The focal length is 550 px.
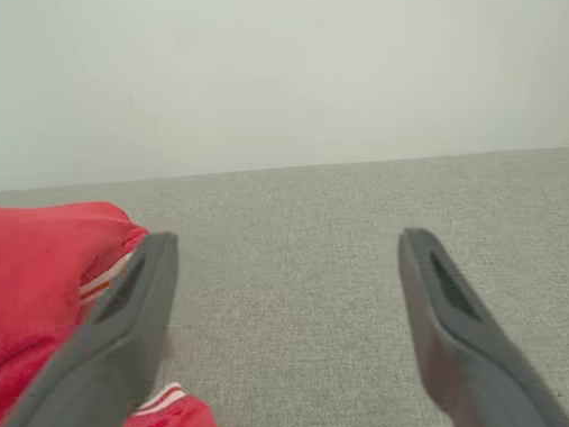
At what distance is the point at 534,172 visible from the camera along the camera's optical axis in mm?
431

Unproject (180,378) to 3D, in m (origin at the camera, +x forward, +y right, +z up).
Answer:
(0.254, -0.048, -0.076)

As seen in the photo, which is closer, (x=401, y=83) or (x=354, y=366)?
(x=354, y=366)

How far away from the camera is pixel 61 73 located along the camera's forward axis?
0.60 meters

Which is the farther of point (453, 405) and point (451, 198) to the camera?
point (451, 198)

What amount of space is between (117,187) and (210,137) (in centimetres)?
17.3

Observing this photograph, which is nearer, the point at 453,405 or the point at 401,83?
the point at 453,405

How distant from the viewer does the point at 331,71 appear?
0.59m

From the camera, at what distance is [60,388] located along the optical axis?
0.253 ft

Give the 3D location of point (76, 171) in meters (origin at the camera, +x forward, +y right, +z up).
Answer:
(0.647, -0.239, 0.049)

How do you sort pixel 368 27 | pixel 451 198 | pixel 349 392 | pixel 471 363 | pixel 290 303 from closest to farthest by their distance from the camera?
pixel 471 363
pixel 349 392
pixel 290 303
pixel 451 198
pixel 368 27

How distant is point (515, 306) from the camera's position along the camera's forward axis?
277 millimetres

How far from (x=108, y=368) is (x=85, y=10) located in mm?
571

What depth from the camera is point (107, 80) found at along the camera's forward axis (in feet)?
1.98

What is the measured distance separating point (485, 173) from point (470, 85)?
0.20 meters

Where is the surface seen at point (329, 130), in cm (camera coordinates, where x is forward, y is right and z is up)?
(62.1, 5.2, 9.3)

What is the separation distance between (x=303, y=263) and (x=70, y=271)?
13.4 cm

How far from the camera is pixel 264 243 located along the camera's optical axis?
350 mm

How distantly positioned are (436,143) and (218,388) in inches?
17.99

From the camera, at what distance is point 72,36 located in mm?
586

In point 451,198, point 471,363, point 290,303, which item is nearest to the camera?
point 471,363

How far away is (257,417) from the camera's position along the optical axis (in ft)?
0.76

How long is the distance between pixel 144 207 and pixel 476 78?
1.271 feet
